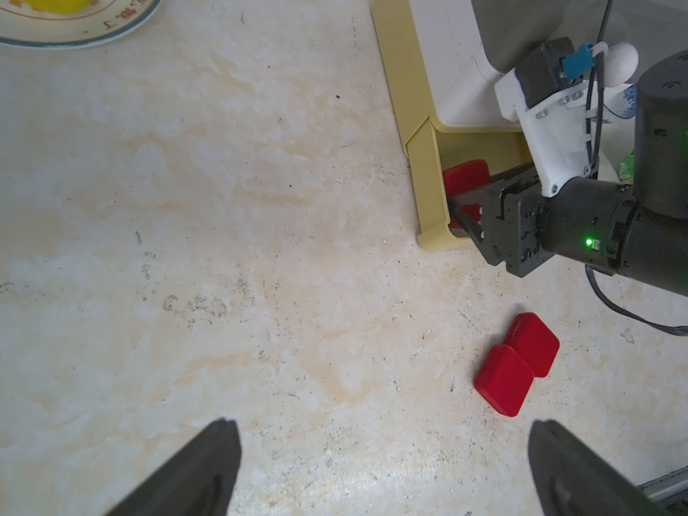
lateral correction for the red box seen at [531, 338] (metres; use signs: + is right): +0.182
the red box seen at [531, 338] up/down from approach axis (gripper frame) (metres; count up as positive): -0.162
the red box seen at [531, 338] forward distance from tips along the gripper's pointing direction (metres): 0.218
